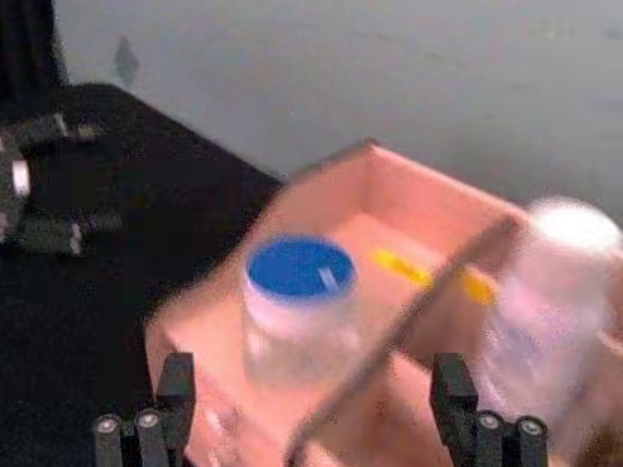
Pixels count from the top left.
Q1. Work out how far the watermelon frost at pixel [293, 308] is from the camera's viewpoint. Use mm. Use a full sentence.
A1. The camera is separated from the watermelon frost at pixel [293, 308] by 263 mm.

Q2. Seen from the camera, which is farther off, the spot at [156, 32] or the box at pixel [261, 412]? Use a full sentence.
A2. Of the spot at [156, 32] and the box at pixel [261, 412], the one with the larger depth is the spot at [156, 32].

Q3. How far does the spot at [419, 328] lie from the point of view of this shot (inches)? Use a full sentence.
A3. The camera sees the spot at [419, 328] at a depth of 11.8 in.

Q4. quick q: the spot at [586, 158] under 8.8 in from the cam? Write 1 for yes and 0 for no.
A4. 0

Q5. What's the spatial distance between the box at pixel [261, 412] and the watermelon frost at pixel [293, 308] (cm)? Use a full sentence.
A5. The real-world distance between the box at pixel [261, 412] and the watermelon frost at pixel [293, 308] is approximately 5.9 cm.

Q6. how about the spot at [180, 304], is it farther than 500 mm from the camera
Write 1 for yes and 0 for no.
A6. 0

